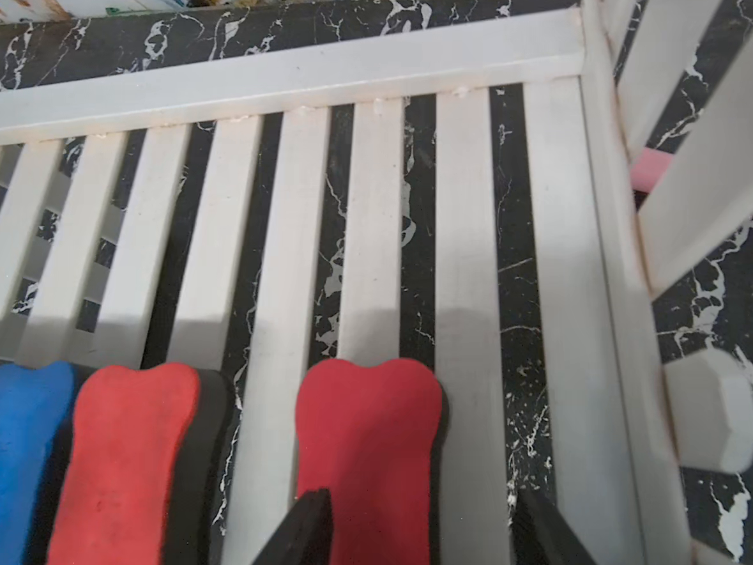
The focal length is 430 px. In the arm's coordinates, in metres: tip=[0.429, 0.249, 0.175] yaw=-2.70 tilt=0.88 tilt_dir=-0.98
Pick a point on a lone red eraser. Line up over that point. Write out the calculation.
Lone red eraser: at (369, 443)
Going straight down, the gripper lands at: (431, 508)
Gap right in the picture ≈ -0.016 m
Gap up in the picture ≈ 0.014 m
Picture right, in the arm's axes = (cos(yaw), sin(yaw)) = (cos(-2.70), sin(-2.70)) = (-0.904, -0.427)
Picture up, in the arm's axes = (-sin(yaw), cos(yaw)) = (0.427, -0.904)
Move = gap right * picture right + gap up * picture up = -0.016 * (-0.904, -0.427) + 0.014 * (0.427, -0.904) = (0.020, -0.006) m
New position = tip + move = (0.429, 0.249) + (0.020, -0.006) = (0.449, 0.243) m
Length of the move = sqrt(0.020^2 + (-0.006)^2) = 0.021 m
Lined up before the move (within 0.02 m)? 0.021 >= 0.02, so no
